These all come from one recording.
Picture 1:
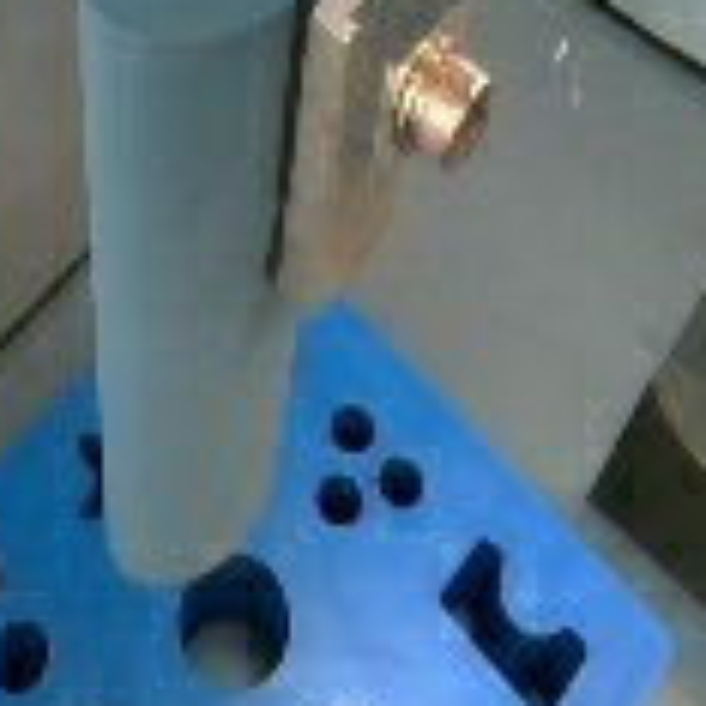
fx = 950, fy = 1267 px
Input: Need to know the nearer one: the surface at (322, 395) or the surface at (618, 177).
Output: That would be the surface at (322, 395).
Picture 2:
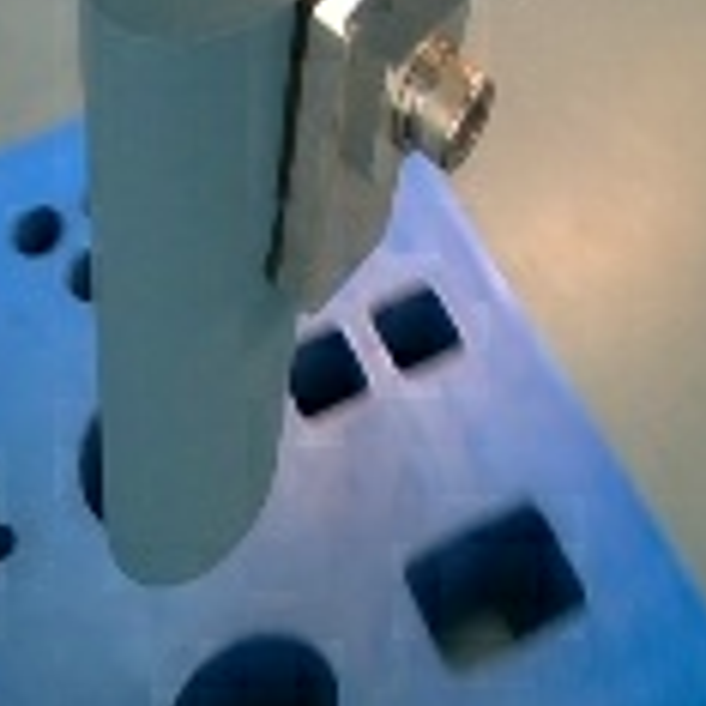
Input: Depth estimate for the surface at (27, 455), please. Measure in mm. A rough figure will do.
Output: Maybe 267 mm.
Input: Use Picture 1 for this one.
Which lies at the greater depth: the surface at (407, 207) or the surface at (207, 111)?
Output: The surface at (407, 207), it's more distant.
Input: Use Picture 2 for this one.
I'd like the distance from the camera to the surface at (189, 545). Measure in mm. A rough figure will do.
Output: I'd estimate 178 mm.
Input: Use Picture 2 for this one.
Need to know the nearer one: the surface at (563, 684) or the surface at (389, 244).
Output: That's the surface at (563, 684).
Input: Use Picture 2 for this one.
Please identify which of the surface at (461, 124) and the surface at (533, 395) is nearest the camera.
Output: The surface at (461, 124) sits closer.
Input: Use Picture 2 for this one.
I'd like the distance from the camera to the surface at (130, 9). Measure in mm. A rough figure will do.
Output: The surface at (130, 9) sits about 111 mm away.
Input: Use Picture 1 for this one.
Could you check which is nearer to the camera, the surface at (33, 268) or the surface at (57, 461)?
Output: Pretty sure it's the surface at (57, 461).
